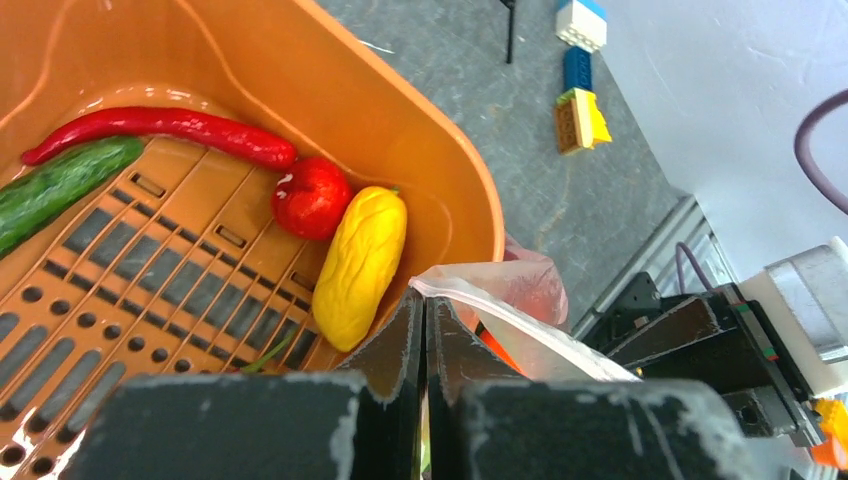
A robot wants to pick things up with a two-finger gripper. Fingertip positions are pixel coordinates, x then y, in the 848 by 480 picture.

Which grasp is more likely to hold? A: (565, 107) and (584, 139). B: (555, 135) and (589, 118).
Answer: B

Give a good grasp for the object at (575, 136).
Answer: [[556, 91], [586, 154]]

